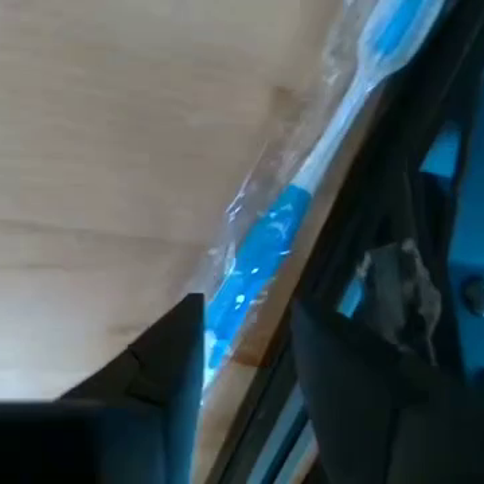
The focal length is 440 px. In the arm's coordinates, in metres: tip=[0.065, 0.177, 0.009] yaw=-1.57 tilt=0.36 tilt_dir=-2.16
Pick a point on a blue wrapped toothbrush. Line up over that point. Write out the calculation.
Blue wrapped toothbrush: at (253, 256)
Spot straight below the gripper: (223, 262)
Error right in the image ≈ 0.009 m
Error up in the image ≈ 0.002 m
Image right, in the arm's axes = (cos(yaw), sin(yaw)) = (cos(-1.57), sin(-1.57)) = (0.001, -1.000)
Image up, in the arm's axes = (-sin(yaw), cos(yaw)) = (1.000, 0.001)
Move = error right × image right + error up × image up = 0.009 × (0.001, -1.000) + 0.002 × (1.000, 0.001) = (0.002, -0.009) m
New position = tip + move = (0.065, 0.177) + (0.002, -0.009) = (0.067, 0.168) m
Length of the move = √(0.002² + (-0.009)²) = 0.009 m
Lined up to begin with (within 0.02 m)? 0.009 < 0.02, so yes
